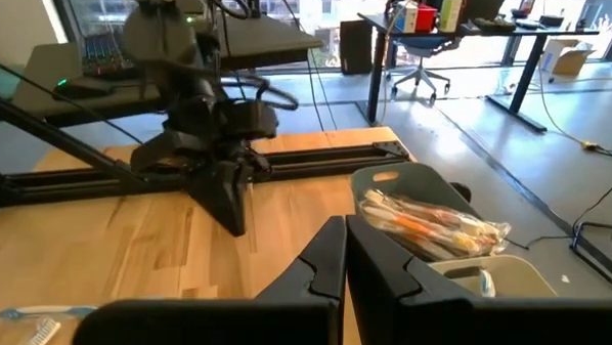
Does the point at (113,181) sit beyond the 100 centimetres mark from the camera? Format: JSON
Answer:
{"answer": false}
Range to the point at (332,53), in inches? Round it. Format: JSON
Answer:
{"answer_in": 145}
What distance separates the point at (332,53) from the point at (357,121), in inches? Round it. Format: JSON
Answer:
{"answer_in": 51}
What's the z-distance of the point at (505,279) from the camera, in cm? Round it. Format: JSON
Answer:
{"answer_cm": 39}
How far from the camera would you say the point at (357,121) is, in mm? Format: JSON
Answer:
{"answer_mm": 2743}
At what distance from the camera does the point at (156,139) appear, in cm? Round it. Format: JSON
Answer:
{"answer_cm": 29}
